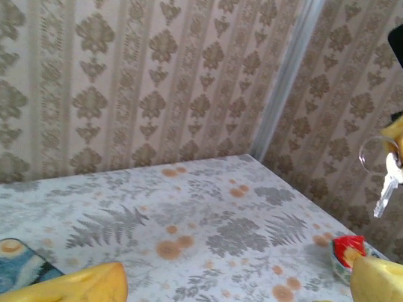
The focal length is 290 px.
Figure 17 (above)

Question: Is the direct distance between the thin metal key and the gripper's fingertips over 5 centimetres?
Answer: yes

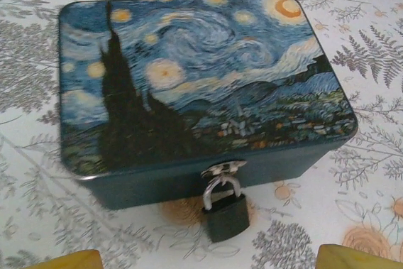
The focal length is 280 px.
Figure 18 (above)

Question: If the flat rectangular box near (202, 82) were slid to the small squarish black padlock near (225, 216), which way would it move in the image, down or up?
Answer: down

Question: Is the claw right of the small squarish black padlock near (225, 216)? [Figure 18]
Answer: no

